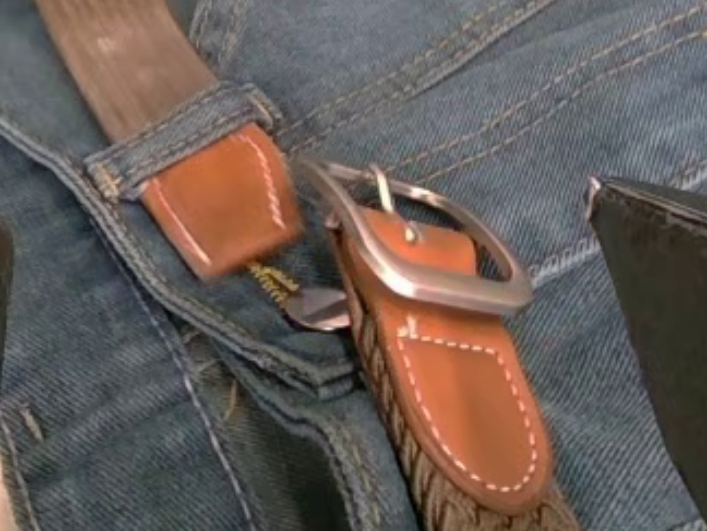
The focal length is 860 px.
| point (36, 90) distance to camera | 207 millimetres |
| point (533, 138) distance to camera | 199 millimetres |
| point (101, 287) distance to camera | 178 millimetres |
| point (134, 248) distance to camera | 177 millimetres |
